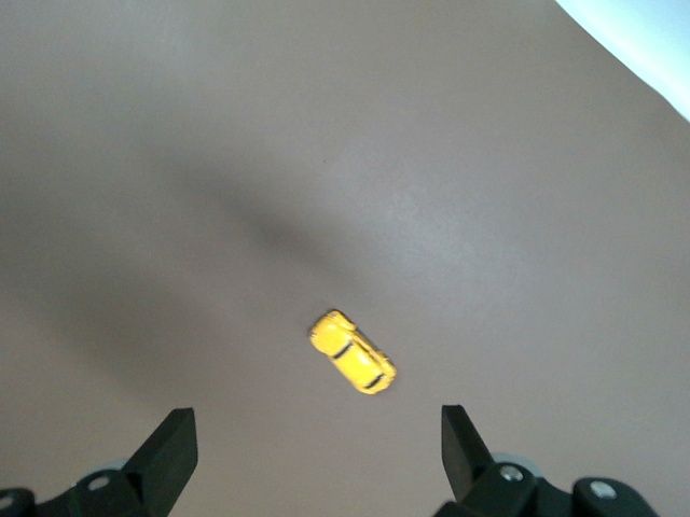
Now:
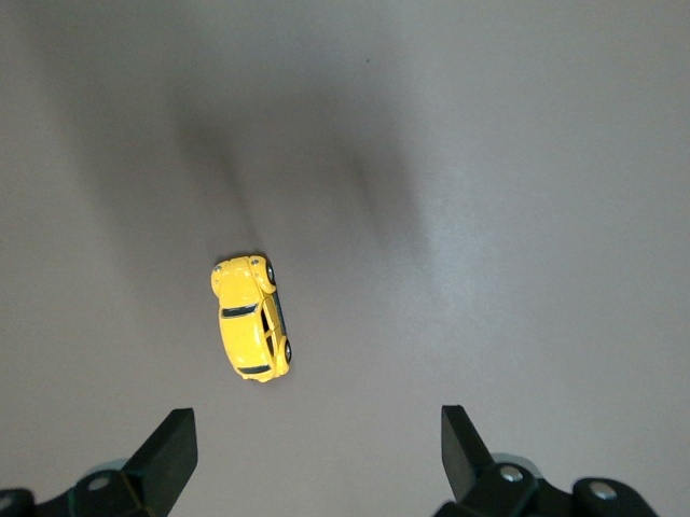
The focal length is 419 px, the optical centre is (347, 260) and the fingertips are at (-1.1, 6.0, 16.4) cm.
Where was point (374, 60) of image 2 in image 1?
[329, 160]
